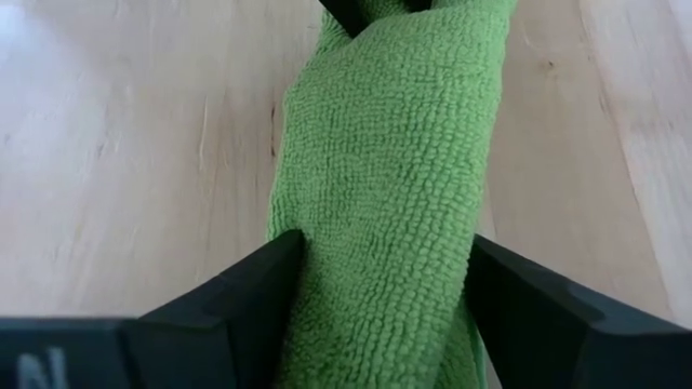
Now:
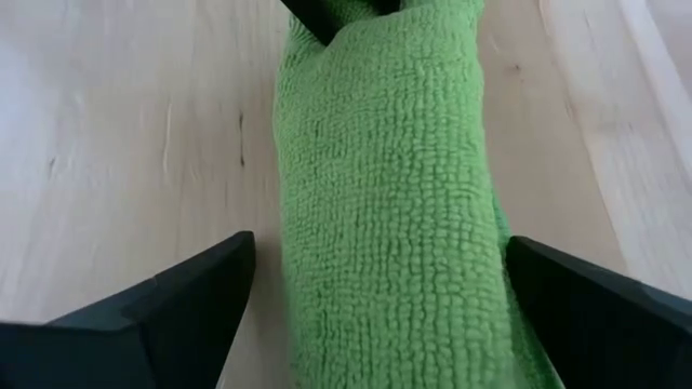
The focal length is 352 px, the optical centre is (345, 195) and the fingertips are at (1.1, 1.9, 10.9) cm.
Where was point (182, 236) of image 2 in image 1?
[213, 223]
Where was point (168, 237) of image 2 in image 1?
[200, 224]
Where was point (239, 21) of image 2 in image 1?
[274, 15]
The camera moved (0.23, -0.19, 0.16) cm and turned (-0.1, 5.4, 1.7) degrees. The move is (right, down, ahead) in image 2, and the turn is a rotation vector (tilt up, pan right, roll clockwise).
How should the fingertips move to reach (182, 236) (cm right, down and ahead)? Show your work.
In image 1: (213, 223)
Lens distortion: small
With the camera's turn undone = (213, 223) rotated by (0.1, -5.4, -1.7) degrees = (175, 228)
Shift in y = 228 − 236 = -8 px, too small to triangulate
Estimated depth ≈ 10.5 cm
Right of the camera = (x − centre x) × depth ÷ focal length = (182 − 345) × 10.5 ÷ 352 = -4.9 cm
Down from the camera = (y − centre y) × depth ÷ focal length = (236 − 195) × 10.5 ÷ 352 = 1.2 cm
Offset = (right, down, depth) − fingertips = (-4.9, 1.2, 10.5) − (1.1, 1.9, 10.9) = (-6.0, -0.7, -0.4) cm
Between the fingers? no
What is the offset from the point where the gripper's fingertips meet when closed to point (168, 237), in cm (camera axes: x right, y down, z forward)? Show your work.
In image 1: (200, 224)
Lens distortion: small
With the camera's turn undone = (200, 224) rotated by (0.1, -5.4, -1.7) degrees = (161, 230)
Shift in x = 161 − 168 = -7 px, too small to triangulate
Estimated depth ≈ 10.5 cm
Right of the camera = (x − centre x) × depth ÷ focal length = (168 − 345) × 10.5 ÷ 352 = -5.3 cm
Down from the camera = (y − centre y) × depth ÷ focal length = (237 − 195) × 10.5 ÷ 352 = 1.3 cm
Offset = (right, down, depth) − fingertips = (-5.3, 1.3, 10.5) − (1.1, 1.9, 10.9) = (-6.4, -0.6, -0.4) cm
Between the fingers? no
